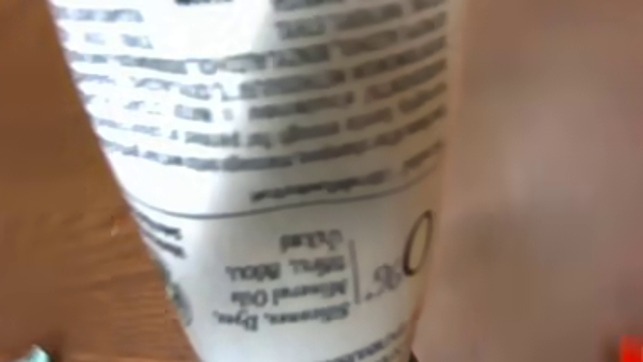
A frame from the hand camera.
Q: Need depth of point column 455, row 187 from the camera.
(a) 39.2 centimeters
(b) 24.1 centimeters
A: a
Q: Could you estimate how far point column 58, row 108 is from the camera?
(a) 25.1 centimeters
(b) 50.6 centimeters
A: b
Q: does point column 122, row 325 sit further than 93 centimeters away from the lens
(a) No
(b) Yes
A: a
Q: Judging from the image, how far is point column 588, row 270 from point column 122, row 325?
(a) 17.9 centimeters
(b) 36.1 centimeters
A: b
